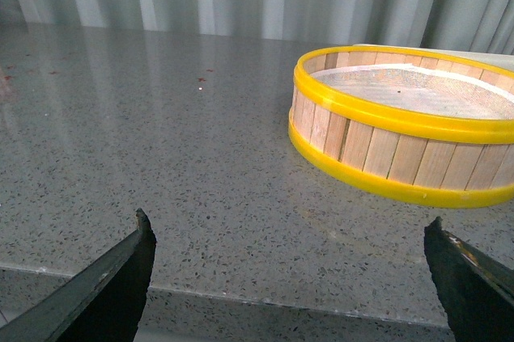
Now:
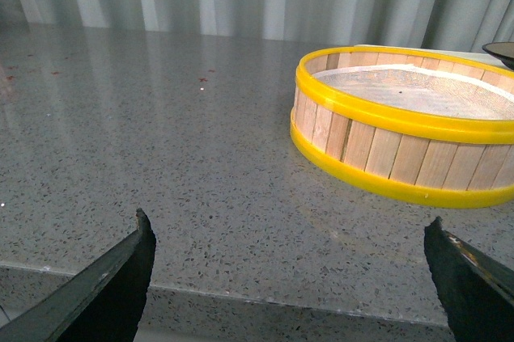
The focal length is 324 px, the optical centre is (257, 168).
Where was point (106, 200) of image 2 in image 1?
[103, 200]
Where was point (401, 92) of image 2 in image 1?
[399, 92]
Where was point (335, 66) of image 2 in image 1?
[334, 66]
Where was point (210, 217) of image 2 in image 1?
[208, 217]
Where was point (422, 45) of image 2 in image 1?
[421, 44]
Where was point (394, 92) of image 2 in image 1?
[393, 92]
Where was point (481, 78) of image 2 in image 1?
[479, 77]
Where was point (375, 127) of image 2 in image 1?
[373, 127]
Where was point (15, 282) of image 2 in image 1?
[11, 283]
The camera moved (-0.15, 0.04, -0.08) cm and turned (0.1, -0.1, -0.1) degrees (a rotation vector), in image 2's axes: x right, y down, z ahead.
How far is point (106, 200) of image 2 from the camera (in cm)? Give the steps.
Same point in image 1: (103, 200)
Lens distortion: small
With the camera's turn undone = (103, 200) rotated by (-0.1, 0.1, 0.1) degrees = (104, 200)
Shift in x = 104 − 106 = -2 px, too small to triangulate
Depth ≈ 22.2 cm
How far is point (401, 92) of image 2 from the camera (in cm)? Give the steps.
Same point in image 1: (399, 92)
Lens distortion: small
With the camera's turn undone = (399, 92) rotated by (-0.1, 0.1, 0.1) degrees = (400, 93)
Shift in x = 400 − 401 = -1 px, too small to triangulate
Depth ≈ 36.5 cm
